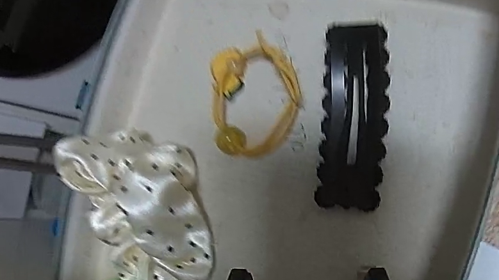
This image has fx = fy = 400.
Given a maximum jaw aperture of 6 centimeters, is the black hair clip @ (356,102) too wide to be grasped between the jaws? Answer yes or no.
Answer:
No
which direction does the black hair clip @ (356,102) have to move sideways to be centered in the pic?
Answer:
Left
